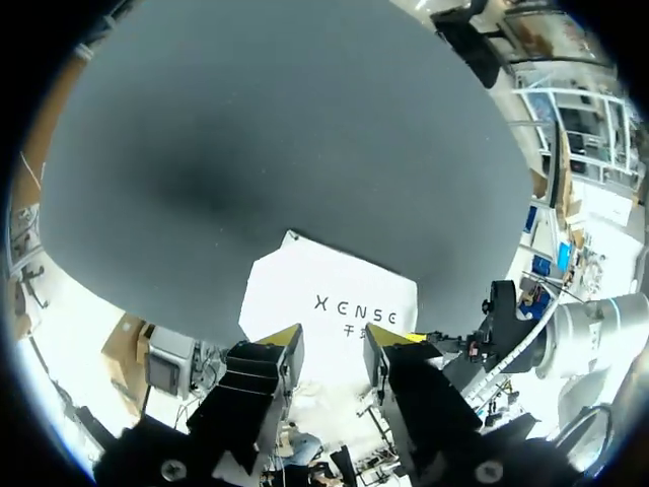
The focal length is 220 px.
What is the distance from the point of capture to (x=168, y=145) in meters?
0.17

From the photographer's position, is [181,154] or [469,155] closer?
[181,154]

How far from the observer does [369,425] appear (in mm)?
2150

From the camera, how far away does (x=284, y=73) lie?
191 millimetres

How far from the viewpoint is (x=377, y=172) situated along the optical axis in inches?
10.76

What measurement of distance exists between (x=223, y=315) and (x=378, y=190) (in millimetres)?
276

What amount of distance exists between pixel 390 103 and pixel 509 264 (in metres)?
0.61

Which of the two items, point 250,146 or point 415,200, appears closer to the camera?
point 250,146

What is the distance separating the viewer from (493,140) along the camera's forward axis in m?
0.34

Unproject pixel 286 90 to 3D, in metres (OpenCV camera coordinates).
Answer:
(-0.057, -0.194, 0.201)

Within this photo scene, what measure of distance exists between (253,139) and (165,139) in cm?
11.3

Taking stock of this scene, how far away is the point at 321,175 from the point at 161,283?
0.26 metres

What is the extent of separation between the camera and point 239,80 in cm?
17.6

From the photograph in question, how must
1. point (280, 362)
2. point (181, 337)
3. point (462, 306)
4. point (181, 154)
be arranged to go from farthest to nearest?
point (181, 337) > point (462, 306) > point (181, 154) > point (280, 362)

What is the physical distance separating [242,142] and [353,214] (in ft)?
0.55

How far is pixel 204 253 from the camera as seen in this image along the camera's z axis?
22.7 cm

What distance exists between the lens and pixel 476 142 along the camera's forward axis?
0.32 m

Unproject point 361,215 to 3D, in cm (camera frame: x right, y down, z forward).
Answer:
(3.8, -4.8, 28.4)

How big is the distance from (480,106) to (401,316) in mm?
470

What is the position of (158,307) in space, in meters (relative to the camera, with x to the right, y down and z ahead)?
(-0.249, 0.081, 0.220)

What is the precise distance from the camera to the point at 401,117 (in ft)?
0.85

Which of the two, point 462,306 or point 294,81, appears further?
point 462,306

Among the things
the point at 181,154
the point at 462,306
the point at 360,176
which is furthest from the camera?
the point at 462,306
